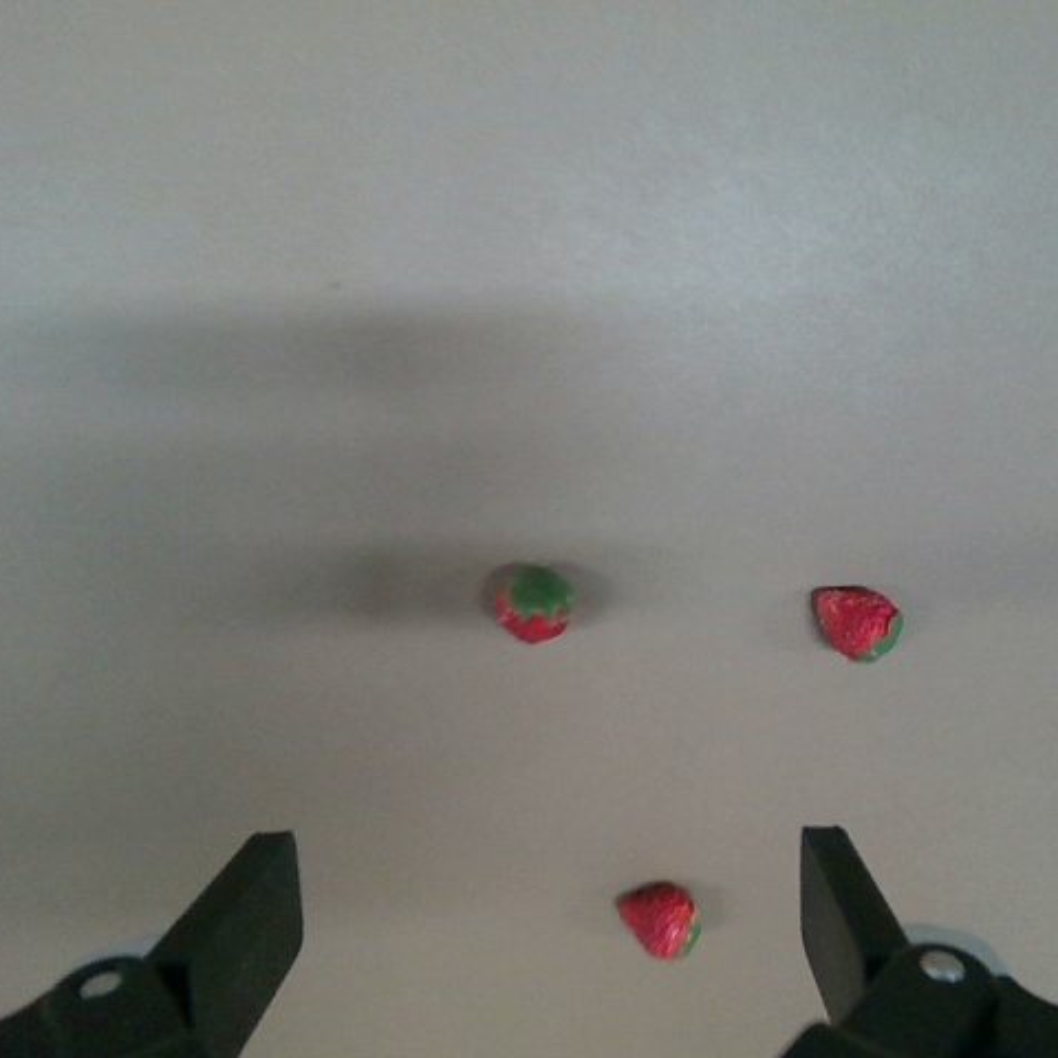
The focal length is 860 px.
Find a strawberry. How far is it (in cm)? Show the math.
Pixel: (662, 915)
Edge pixels: (636, 933), (693, 905)
Size in the image = sqrt((693 - 636)^2 + (933 - 905)^2) = 64 px
True size ≈ 3.0 cm
Depth = focal length * true size / size in the image = 860 * 3.0 / 64 = 40.3 cm
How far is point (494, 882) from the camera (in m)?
0.413
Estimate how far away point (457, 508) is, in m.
0.359
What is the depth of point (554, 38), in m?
0.310
